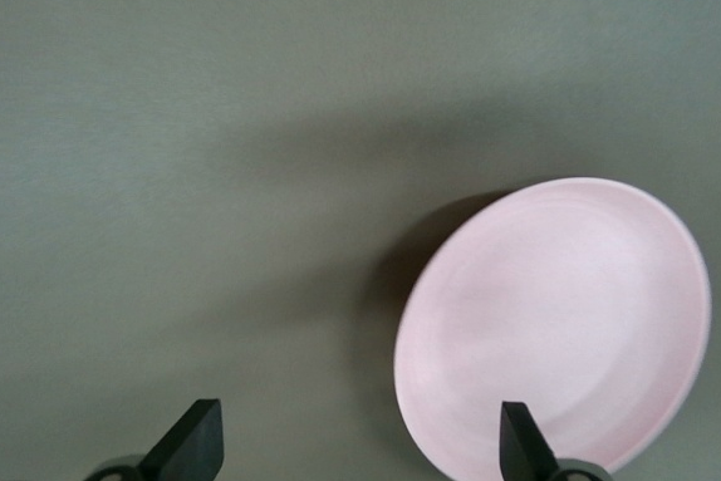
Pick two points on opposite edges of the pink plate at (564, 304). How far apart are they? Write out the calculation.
Real span ≈ 19.7 cm
Edges: (394, 369), (709, 296)
Apparent span = √((709 − 394)² + (369 − 296)²) = 323 px
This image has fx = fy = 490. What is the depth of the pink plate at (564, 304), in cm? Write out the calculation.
Depth = focal length × real span ÷ apparent span = 490 × 19.7 ÷ 323 = 29.9 cm
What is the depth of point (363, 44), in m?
0.255
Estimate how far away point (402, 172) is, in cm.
27.3
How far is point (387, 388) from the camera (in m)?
0.298
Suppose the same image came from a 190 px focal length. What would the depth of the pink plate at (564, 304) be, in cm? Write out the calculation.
Depth = focal length × real span ÷ apparent span = 190 × 19.7 ÷ 323 = 11.6 cm
